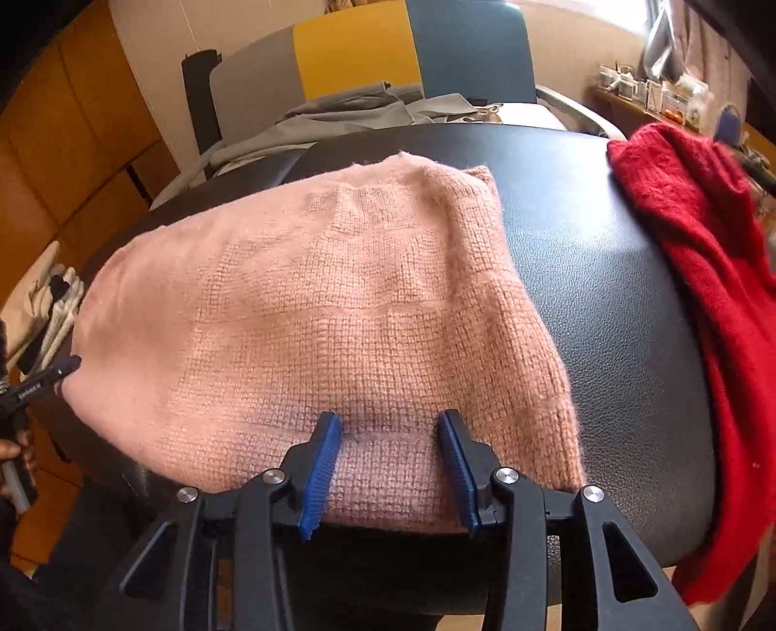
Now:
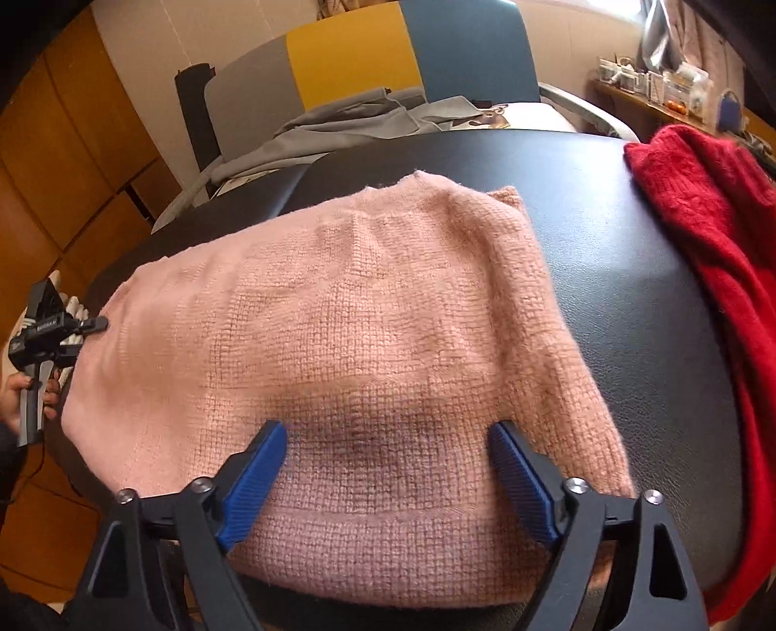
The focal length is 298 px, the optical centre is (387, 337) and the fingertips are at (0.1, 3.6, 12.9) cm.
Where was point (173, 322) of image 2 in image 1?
[171, 268]
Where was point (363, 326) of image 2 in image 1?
[337, 269]
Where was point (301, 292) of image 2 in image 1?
[286, 243]
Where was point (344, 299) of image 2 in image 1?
[322, 248]
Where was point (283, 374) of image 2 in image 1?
[264, 306]
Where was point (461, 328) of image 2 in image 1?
[420, 272]
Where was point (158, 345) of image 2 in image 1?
[154, 291]
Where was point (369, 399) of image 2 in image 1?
[335, 326]
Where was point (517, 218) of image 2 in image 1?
[478, 186]
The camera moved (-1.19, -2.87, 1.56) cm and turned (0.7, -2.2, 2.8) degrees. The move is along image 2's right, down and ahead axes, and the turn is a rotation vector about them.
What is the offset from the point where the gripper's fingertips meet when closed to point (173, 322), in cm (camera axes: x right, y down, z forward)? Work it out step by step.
Match in image 1: (171, 268)
Lens distortion: too large to triangulate
Depth: about 16.5 cm
Right of the camera: about -14.7 cm
Down from the camera: about -1.1 cm
From the fingertips = (right, down, depth) - fingertips = (-14.7, -1.1, 16.5) - (0.1, 3.6, 12.9) = (-14.8, -4.7, 3.6) cm
Is that point where the fingertips would close? no
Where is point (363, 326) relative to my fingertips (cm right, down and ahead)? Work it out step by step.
Match in image 1: (337, 269)
Lens distortion: small
Without the rotation = (337, 269) rotated by (-0.7, 2.2, -2.8) degrees = (346, 275)
Disparity in y = 275 - 326 = -51 px
Pixels from centre = 275 - 337 = -62 px
Depth = (focal length * move down - pixels from centre * move ahead) / disparity = (298 * (-2.87) - (-62) * 1.56) / (-51) = (-855.26 - (-96.72)) / (-51) = -758.54 / (-51) = 14.9 cm
Right of the camera = (x - centre x) * depth / focal length = (363 - 387) * 14.9 / 298 = -1.2 cm
Down from the camera = (y - centre y) * depth / focal length = (326 - 337) * 14.9 / 298 = -0.6 cm
From the fingertips = (right, down, depth) - fingertips = (-1.2, -0.6, 14.9) - (0.1, 3.6, 12.9) = (-1.3, -4.2, 2.0) cm
Is that point where the fingertips would close? no
